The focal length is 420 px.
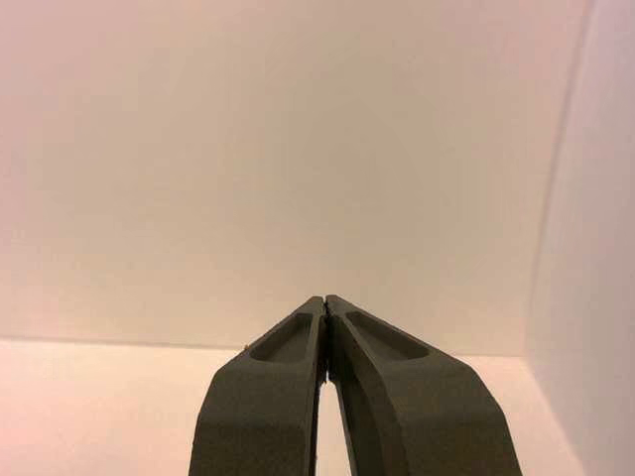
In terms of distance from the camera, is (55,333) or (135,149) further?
(55,333)

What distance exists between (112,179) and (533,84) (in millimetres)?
462

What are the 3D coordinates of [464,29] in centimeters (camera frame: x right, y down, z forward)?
(14.3, -20.4, 41.4)

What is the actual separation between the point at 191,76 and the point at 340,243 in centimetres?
24.0

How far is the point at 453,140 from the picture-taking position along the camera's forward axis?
448 mm

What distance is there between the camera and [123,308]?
1.761ft

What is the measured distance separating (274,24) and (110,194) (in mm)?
263

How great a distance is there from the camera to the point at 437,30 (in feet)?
1.358

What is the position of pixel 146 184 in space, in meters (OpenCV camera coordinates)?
(-0.195, -0.061, 0.473)

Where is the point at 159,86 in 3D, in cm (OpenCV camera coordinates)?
(-16.6, -15.8, 43.4)

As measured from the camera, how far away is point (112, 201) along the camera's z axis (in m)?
0.483

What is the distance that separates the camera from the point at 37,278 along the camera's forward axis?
529 millimetres

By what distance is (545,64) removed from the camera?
42.7 centimetres

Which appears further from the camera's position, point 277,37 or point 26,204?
point 26,204

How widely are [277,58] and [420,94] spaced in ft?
0.489

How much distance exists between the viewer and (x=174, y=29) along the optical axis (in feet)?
1.356

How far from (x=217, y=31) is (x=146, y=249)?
0.261m

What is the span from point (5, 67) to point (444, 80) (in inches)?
18.21

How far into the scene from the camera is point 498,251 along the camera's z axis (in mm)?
490

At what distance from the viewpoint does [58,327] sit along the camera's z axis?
555mm

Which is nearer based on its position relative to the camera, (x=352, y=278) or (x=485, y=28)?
(x=485, y=28)
